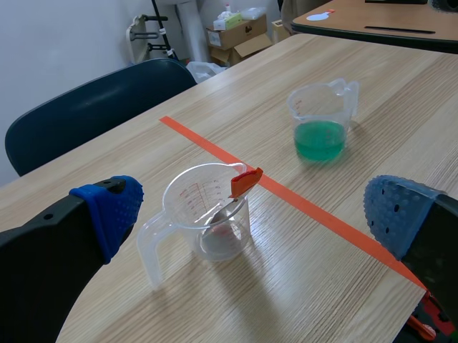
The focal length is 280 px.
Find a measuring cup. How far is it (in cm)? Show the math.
Pixel: (322, 107)
Edges: (321, 83), (335, 156)
Size in the image = sqrt((335 - 321)**2 + (156 - 83)**2) = 74 px
True size ~ 11.2 cm
Distance = focal length * true size / size in the image = 280 * 11.2 / 74 = 42.4 cm
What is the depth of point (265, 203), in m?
0.385
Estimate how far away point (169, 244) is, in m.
0.361
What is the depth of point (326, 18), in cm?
86.0
